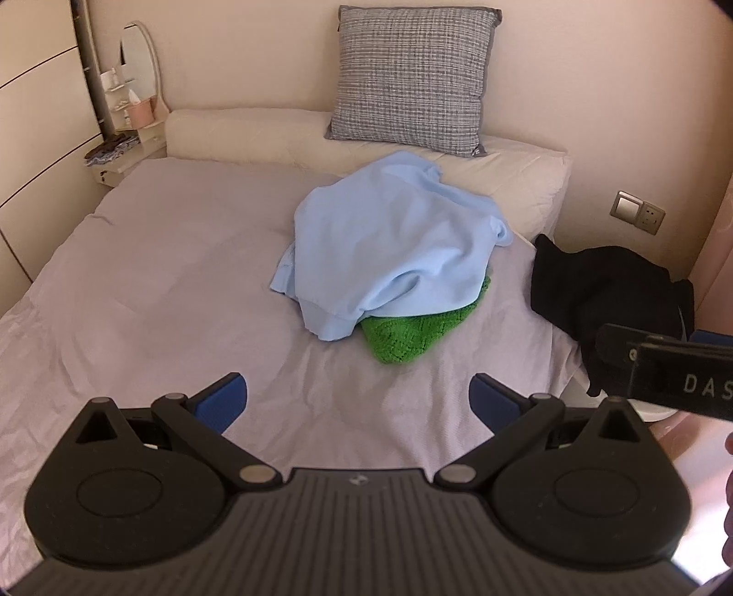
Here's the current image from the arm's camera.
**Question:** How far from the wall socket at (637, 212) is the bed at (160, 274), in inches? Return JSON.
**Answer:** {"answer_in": 50.2}

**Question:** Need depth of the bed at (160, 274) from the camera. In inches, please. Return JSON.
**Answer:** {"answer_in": 27.9}

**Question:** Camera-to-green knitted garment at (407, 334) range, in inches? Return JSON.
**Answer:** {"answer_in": 21.0}

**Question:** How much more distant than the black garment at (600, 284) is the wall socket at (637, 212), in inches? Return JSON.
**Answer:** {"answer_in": 5.4}

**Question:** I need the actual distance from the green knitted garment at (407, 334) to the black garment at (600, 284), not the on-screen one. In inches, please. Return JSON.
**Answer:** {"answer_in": 17.0}

